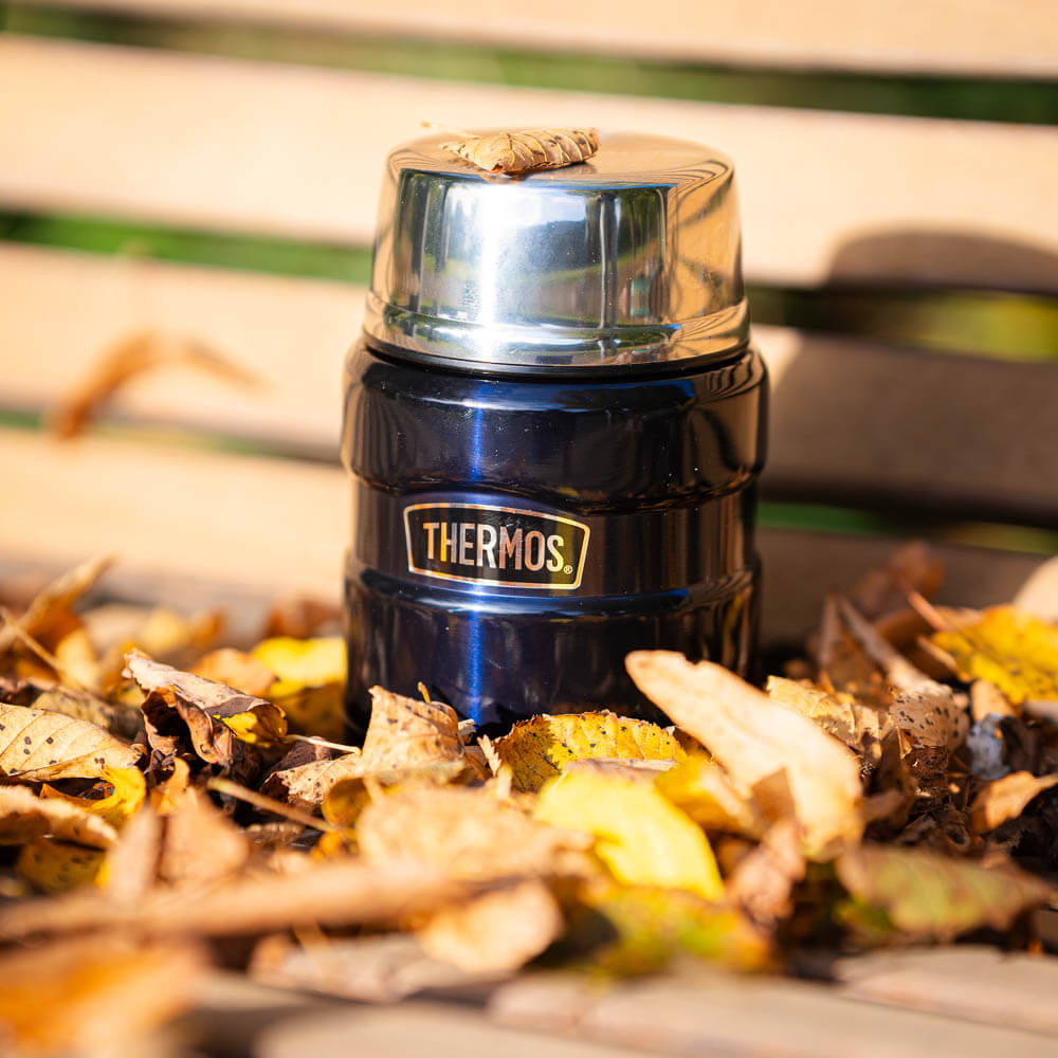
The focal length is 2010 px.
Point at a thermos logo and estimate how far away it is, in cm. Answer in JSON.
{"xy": [495, 546], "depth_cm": 46.4}
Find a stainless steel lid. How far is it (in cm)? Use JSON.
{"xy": [561, 256], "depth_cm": 45.0}
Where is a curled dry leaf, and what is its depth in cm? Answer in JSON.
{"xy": [467, 835], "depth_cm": 41.6}
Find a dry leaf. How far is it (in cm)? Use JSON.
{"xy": [760, 742], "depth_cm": 43.9}
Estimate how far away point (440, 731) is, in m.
0.47
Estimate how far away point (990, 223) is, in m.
0.58
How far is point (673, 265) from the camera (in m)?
0.46
